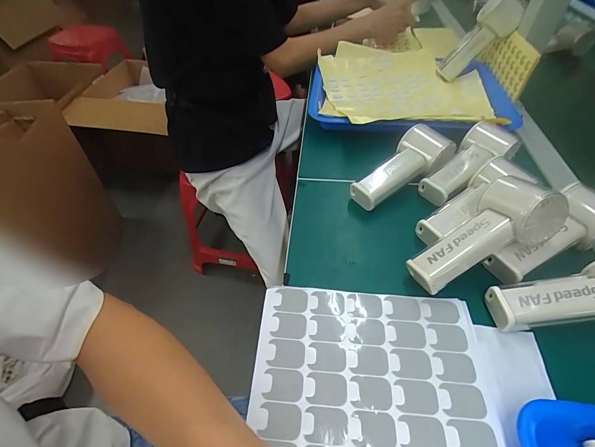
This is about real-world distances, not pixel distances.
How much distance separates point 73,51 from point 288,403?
190.0cm

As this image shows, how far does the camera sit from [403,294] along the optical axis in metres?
0.330

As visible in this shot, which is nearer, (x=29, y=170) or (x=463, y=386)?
(x=463, y=386)

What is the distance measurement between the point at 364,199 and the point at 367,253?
7.2 centimetres

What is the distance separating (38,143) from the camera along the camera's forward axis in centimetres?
109.4

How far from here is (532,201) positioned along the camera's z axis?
29.1 centimetres

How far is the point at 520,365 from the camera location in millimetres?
283

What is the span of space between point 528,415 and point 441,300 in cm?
11.1

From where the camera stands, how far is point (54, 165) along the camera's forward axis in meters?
1.160

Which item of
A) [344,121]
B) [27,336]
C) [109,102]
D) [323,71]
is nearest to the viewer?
[27,336]

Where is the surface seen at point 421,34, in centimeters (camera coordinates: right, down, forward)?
(32.6, -49.5, 83.5)

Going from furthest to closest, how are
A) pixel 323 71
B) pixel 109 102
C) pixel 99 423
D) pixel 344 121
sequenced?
1. pixel 109 102
2. pixel 323 71
3. pixel 344 121
4. pixel 99 423

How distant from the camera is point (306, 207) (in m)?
0.422

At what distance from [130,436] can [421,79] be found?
728mm

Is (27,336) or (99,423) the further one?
(99,423)

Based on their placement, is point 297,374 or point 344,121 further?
point 344,121

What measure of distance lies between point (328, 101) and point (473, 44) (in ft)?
0.940

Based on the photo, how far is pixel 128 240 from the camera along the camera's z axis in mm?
1460

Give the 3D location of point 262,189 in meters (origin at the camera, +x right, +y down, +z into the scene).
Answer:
(-0.091, -0.088, 0.822)

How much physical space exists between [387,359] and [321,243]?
14.6 cm

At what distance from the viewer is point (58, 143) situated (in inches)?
43.54

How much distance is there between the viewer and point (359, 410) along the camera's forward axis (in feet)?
0.848

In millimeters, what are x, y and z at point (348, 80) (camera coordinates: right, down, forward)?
(96, -270, 601)
